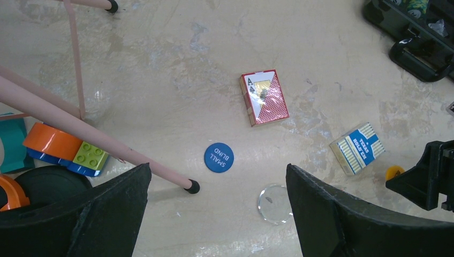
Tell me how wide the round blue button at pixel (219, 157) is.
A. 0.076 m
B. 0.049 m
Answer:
B.
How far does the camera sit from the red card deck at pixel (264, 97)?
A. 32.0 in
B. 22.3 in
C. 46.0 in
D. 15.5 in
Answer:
D.
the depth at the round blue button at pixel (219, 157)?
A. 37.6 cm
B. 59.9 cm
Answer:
A.
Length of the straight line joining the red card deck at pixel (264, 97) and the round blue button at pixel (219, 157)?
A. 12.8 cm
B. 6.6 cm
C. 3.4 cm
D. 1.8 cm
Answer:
A.
